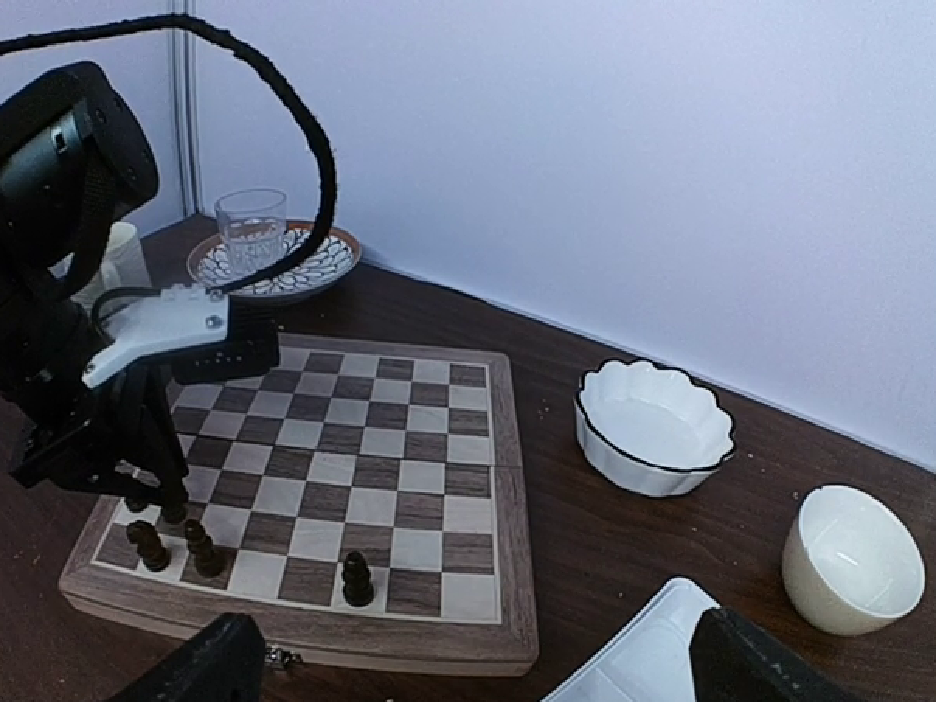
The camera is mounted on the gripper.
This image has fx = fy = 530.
the chessboard at pixel 374,449 offset left or right: Left: 0.069 m.
side offset the white tray at pixel 629,698: Right: 0.089 m.
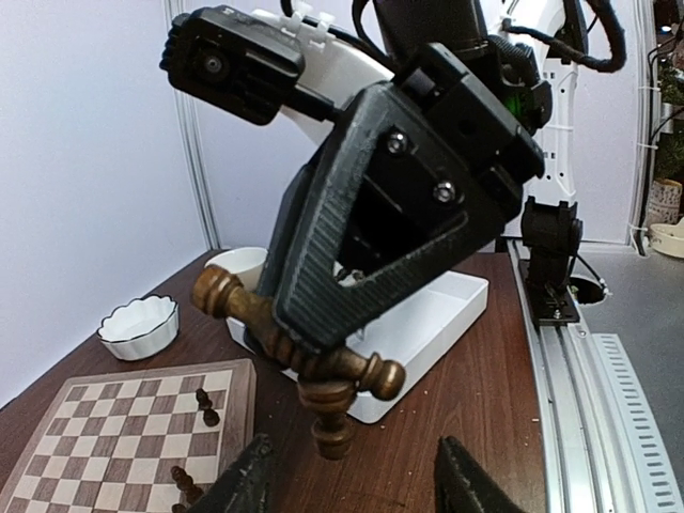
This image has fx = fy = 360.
the board at pixel 105,446 offset left or right: Left: 0.257 m.
side offset the white tray at pixel 433,307: Right: 0.112 m.
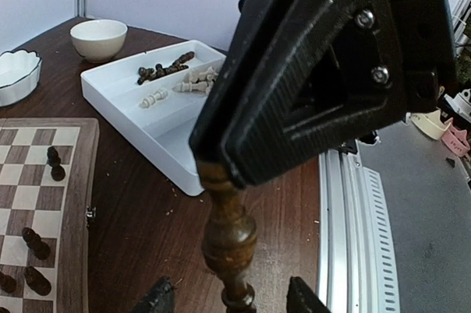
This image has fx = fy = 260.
the white tray at pixel 113,84 offset left or right: Left: 0.204 m.
side offset the chessboard at pixel 17,196: Left: 0.227 m.
